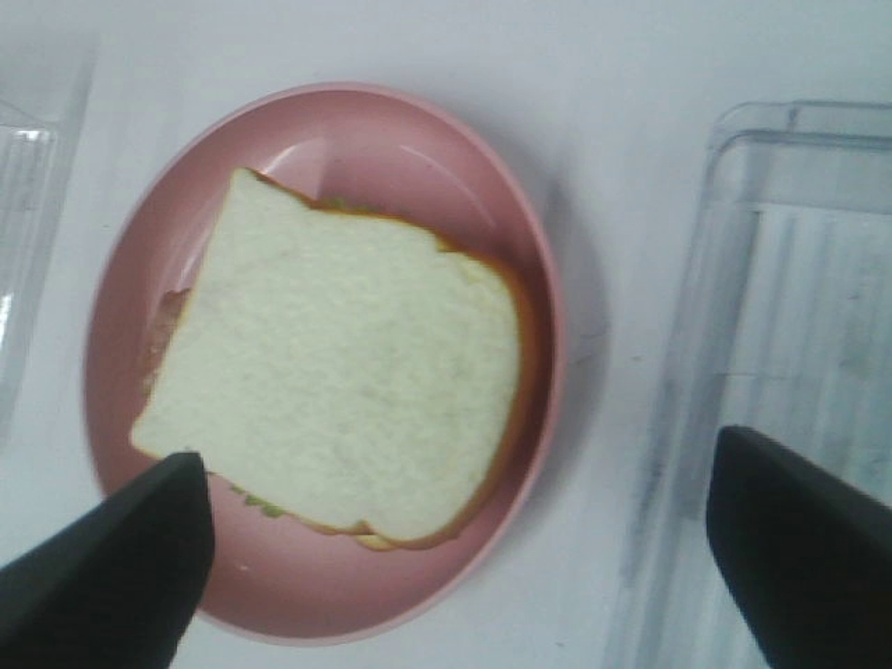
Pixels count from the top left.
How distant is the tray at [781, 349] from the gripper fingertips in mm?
Measured from the fingertips, the tray at [781, 349] is 158 mm away.

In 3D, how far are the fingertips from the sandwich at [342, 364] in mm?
From the fingertips, the distance to the sandwich at [342, 364] comes to 115 mm.

